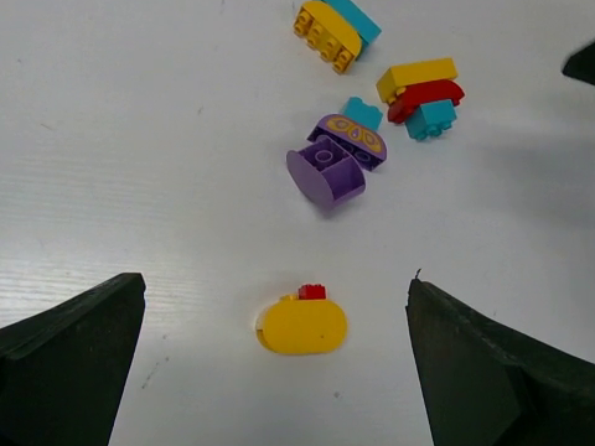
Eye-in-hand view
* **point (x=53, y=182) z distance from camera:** 36 cm
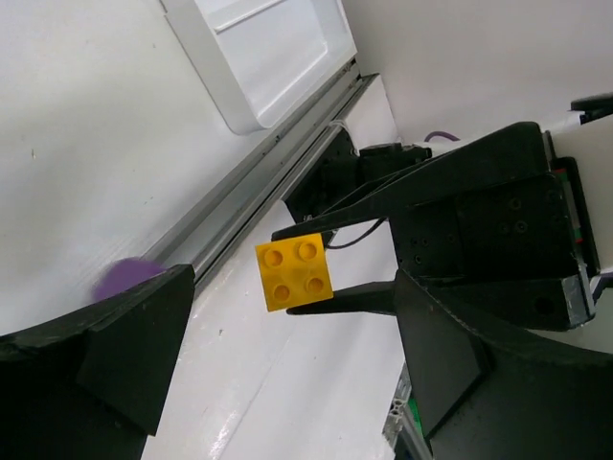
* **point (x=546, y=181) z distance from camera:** 15 cm
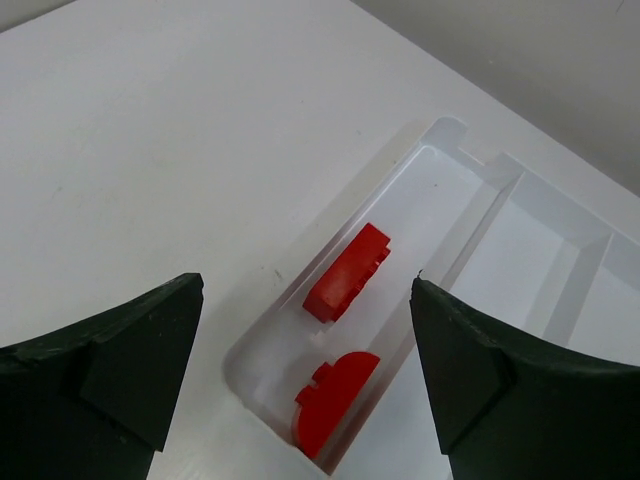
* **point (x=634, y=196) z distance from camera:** 37 cm
